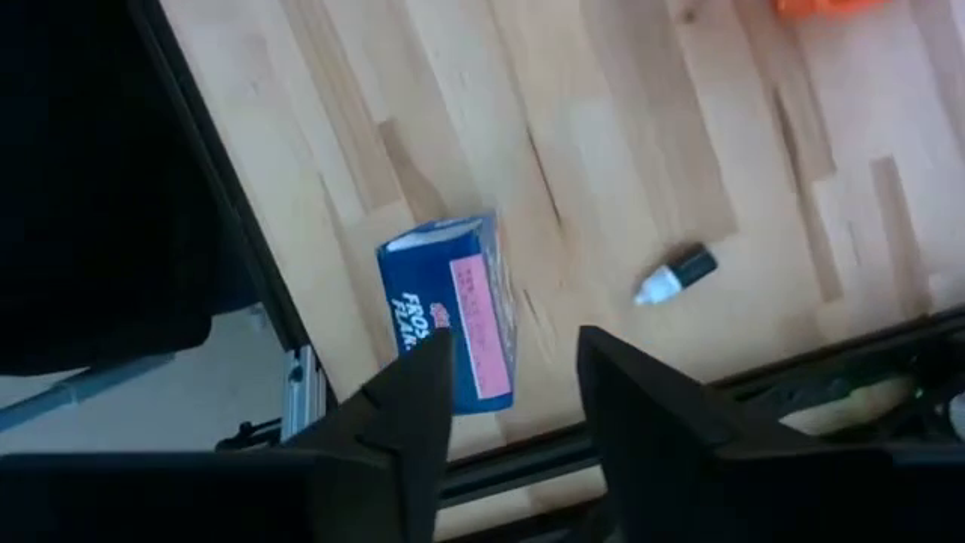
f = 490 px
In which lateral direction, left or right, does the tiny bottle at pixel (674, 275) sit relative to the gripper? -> Right
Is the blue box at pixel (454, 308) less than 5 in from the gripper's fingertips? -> Yep
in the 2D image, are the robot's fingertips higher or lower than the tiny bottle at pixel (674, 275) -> Lower
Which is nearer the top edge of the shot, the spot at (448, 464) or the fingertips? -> The fingertips
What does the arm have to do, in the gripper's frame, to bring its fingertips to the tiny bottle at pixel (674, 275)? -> 3.9 in to the right / 1.8 in down / 6.3 in forward
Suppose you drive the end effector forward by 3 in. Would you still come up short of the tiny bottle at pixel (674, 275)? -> Yep
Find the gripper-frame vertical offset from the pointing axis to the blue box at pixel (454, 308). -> 0.9 in down
